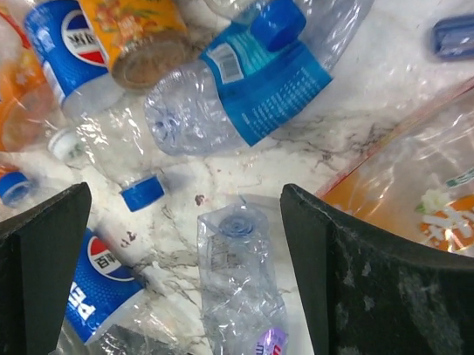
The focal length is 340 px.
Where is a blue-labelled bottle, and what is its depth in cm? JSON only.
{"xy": [265, 67], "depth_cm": 22.3}
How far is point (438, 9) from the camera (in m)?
0.205
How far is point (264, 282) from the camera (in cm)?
23.4
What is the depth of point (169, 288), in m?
0.300
